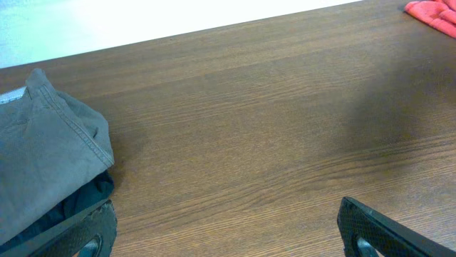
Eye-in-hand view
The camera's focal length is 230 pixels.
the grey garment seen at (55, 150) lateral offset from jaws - left 0.226 m
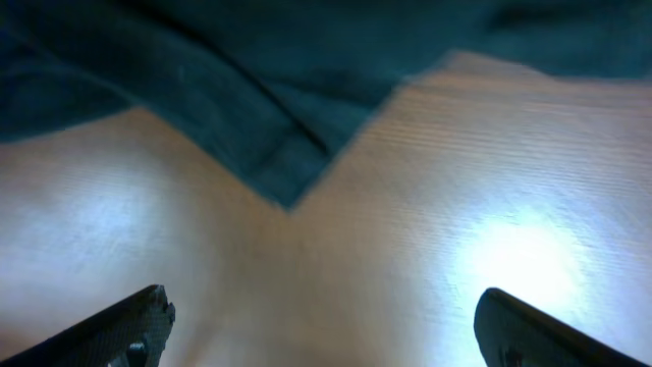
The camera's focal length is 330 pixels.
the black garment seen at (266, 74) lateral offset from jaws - left 0.030 m
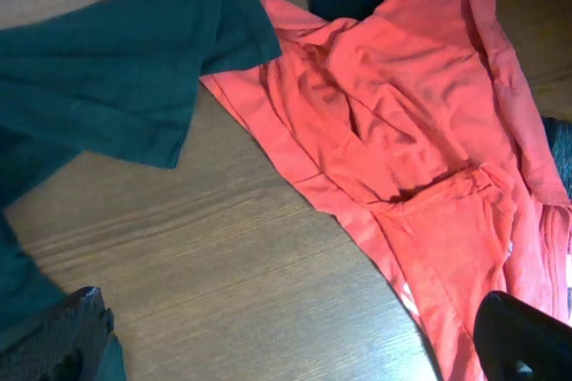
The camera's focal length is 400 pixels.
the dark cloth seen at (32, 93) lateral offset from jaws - left 0.261 m
